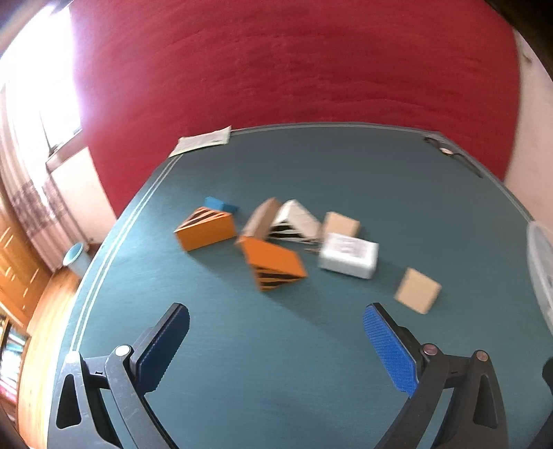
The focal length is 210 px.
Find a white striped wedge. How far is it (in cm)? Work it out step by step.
Position in the image: (297, 221)
Endpoints: (293, 242), (300, 203)
Apparent size = √((300 - 293)² + (242 - 203)²) = 40 px
Actual size ≈ 3.8 cm
Distance = focal length × actual size / apparent size = 210 × 3.8 / 40 = 19.9 cm
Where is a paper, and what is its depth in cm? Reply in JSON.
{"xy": [204, 140], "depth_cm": 44.6}
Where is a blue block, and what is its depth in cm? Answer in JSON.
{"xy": [221, 204], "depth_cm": 22.9}
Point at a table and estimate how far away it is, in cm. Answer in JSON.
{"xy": [277, 380], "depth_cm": 11.9}
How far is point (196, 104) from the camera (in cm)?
45.5
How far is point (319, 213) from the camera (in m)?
0.23
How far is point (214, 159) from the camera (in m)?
0.37
